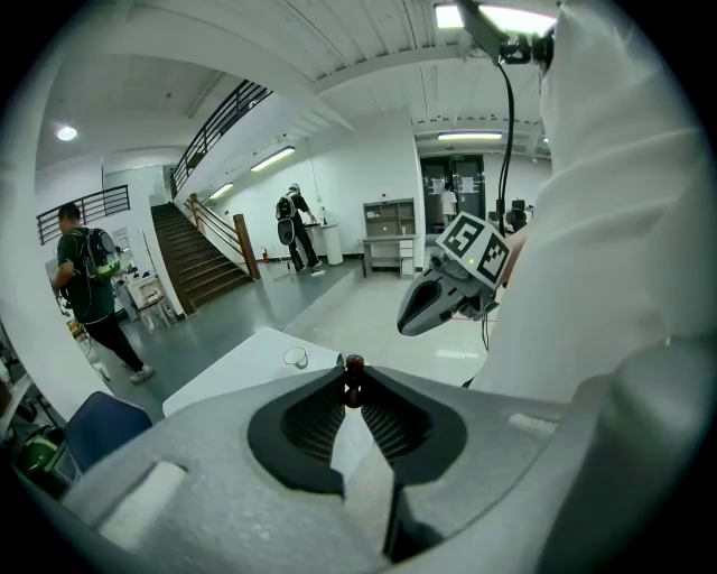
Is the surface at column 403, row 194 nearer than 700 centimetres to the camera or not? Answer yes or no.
Yes.
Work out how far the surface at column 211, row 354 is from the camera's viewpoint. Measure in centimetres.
Approximately 124.2 centimetres.
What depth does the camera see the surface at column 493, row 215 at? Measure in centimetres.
Approximately 409.7 centimetres.
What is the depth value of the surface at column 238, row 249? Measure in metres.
Approximately 3.167 metres.
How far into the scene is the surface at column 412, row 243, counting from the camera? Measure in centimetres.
Approximately 268.9 centimetres.
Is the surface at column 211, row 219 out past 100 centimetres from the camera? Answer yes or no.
Yes.
